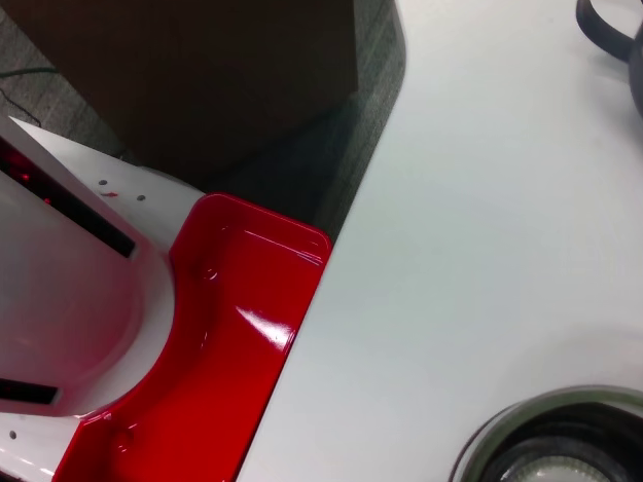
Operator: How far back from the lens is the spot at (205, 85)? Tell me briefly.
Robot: Around 80.0 cm.
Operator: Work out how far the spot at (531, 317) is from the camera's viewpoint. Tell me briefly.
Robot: About 20.6 cm from the camera.
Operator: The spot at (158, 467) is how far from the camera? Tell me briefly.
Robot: Around 68.8 cm.
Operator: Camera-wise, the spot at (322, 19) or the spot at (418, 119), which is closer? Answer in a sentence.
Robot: The spot at (418, 119) is closer.
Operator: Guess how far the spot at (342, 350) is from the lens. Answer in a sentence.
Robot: It's roughly 21.0 cm from the lens.
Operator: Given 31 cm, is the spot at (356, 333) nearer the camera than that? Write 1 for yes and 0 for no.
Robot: 1
